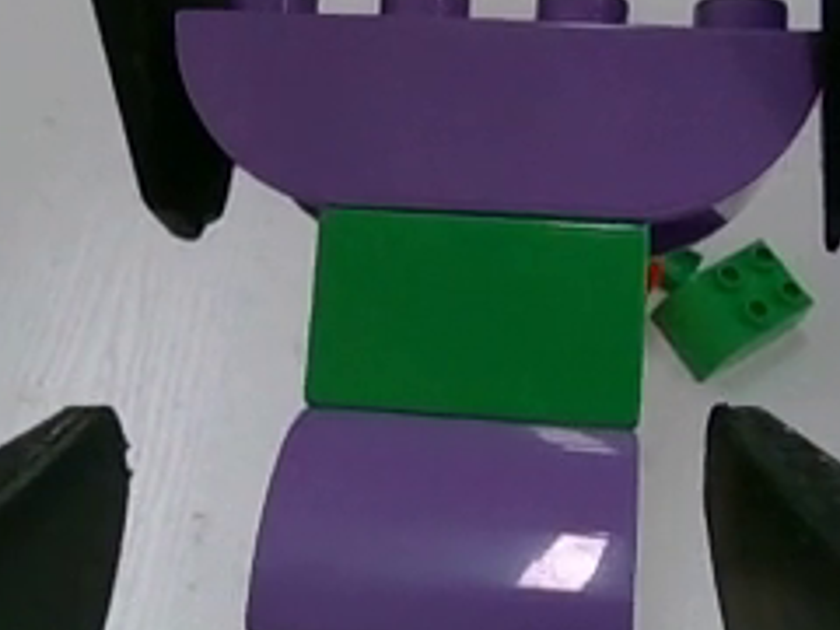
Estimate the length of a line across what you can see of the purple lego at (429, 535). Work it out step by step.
Physical span ≈ 3.1 cm
Edge pixels: (261, 522), (634, 551)
Apparent span = √((634 - 261)² + (551 - 522)²) = 374 px
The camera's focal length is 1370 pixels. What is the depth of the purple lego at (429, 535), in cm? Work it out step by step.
Distance from the camera = focal length · physical span / apparent span = 1370 · 3.1 / 374 = 11.4 cm
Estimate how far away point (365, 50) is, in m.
0.132
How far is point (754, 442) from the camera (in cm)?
12.8
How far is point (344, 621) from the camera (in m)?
0.111
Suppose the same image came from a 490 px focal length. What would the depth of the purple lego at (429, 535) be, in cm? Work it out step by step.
Distance from the camera = focal length · physical span / apparent span = 490 · 3.1 / 374 = 4.1 cm
